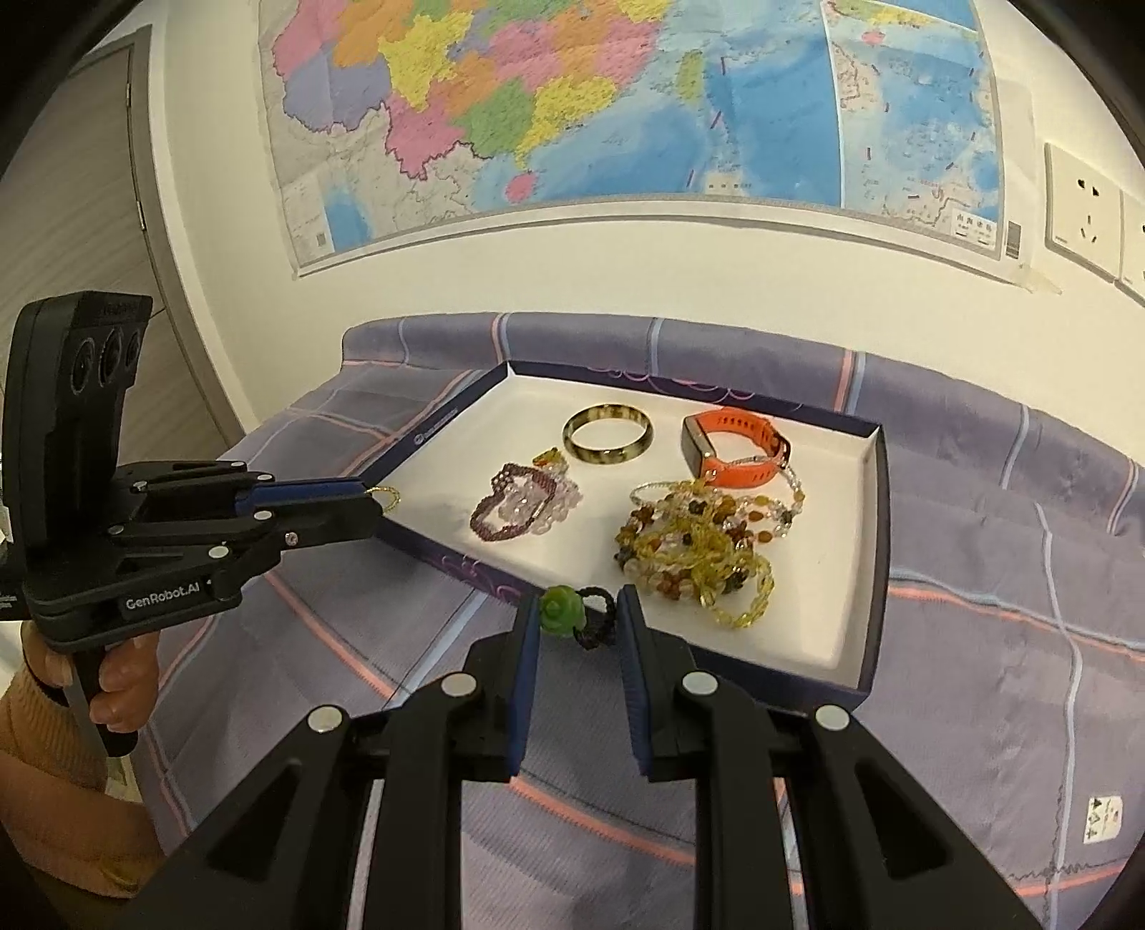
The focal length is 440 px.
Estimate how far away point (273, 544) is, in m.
0.126
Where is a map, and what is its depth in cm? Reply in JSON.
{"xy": [431, 140], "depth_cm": 33.0}
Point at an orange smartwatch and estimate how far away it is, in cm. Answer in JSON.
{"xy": [745, 473], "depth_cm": 23.7}
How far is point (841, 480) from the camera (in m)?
0.239
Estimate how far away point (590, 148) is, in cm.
28.1
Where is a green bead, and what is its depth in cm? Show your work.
Location: (562, 608)
Edge pixels: (562, 585), (562, 637)
Apparent span = 637 - 585 = 52 px
True span ≈ 1.6 cm
Depth = focal length * true span / apparent span = 440 * 1.6 / 52 = 13.5 cm
